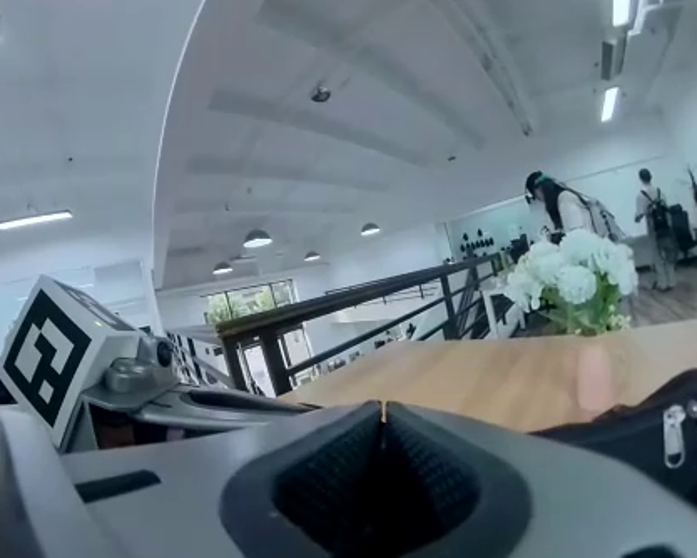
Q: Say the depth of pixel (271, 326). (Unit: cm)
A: Roughly 89.5 cm from the viewpoint.
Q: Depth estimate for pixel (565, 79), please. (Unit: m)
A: The depth is 2.413 m.
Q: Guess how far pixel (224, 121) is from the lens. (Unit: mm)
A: It's roughly 3165 mm from the lens.
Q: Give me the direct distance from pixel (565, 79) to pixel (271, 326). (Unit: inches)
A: Around 200.3 in, point to point.
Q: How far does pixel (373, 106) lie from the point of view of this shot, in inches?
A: 137.9 in.
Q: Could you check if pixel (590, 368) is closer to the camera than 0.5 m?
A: yep
